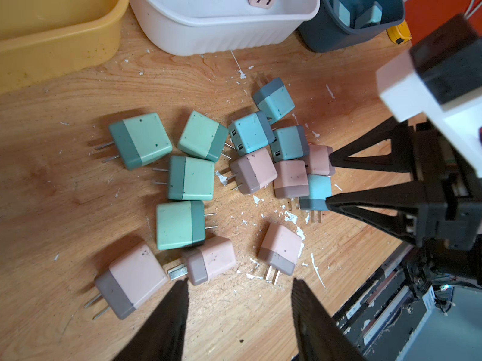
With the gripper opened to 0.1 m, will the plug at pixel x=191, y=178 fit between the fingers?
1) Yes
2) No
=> 1)
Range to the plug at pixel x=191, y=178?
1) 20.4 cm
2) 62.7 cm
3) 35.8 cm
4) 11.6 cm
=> 1)
